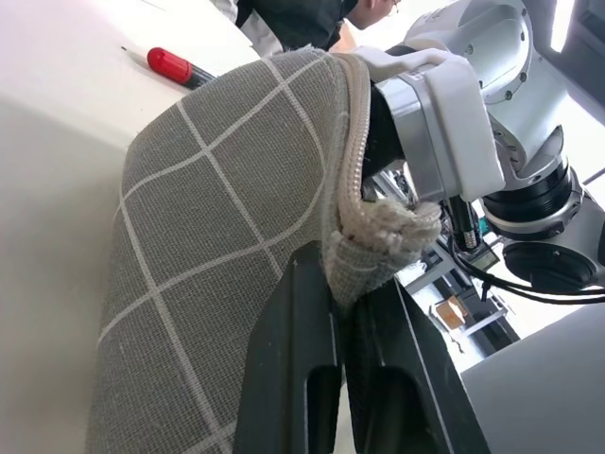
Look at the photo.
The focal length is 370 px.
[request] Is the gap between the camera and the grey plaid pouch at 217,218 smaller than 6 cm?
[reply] no
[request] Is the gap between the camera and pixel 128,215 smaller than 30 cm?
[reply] yes
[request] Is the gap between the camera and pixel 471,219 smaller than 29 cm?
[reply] yes
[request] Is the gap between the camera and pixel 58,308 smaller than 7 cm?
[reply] no
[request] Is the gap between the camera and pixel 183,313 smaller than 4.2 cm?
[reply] no
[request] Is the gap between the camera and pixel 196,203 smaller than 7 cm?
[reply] no
